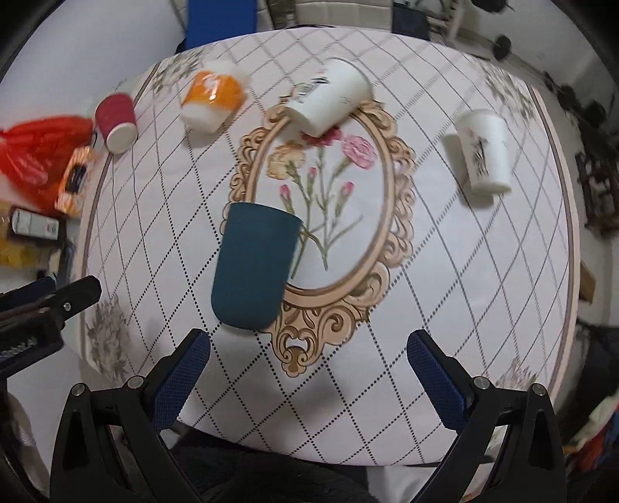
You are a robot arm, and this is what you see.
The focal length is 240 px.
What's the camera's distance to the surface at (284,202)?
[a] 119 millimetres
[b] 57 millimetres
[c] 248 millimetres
[c]
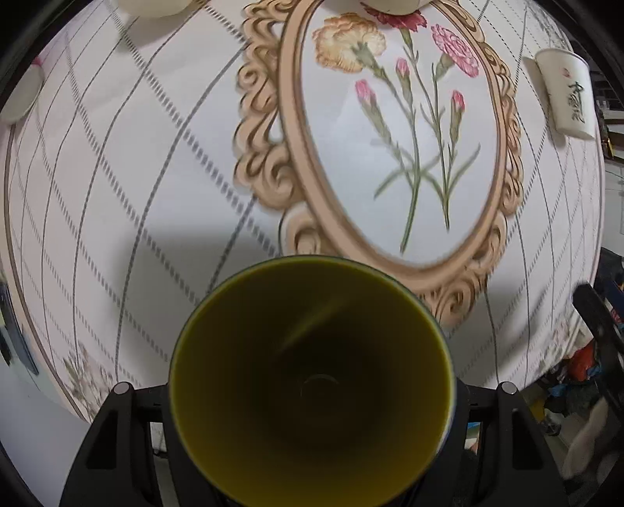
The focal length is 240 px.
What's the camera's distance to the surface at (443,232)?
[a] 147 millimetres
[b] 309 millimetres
[a]
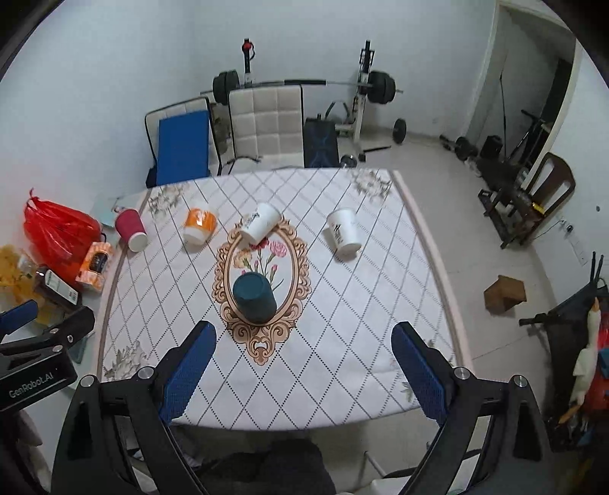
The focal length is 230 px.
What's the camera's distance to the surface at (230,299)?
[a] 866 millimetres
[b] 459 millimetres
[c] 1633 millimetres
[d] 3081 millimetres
[b]
